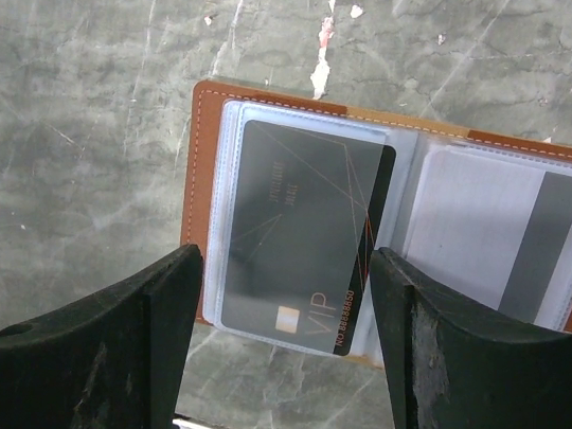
Operator: Estimate the camera's range to the point at (341, 184).
Robot: Seen from the camera, the point at (341, 184) lies at a depth of 147 mm.
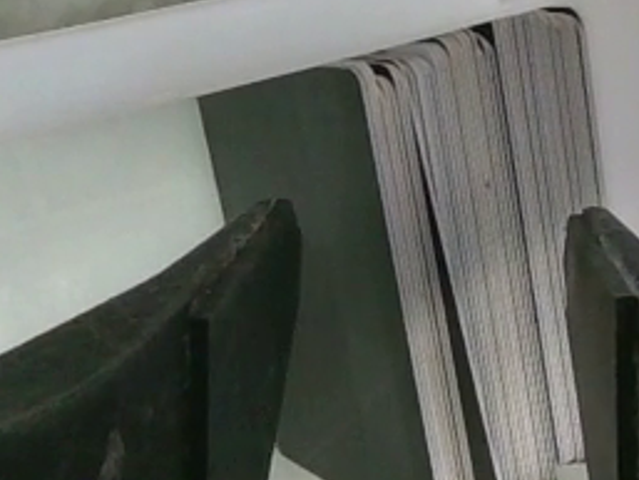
Operator: Estimate the camera's range to the point at (416, 381).
Robot: Seen from the camera, the point at (416, 381) lies at a depth of 160 mm.
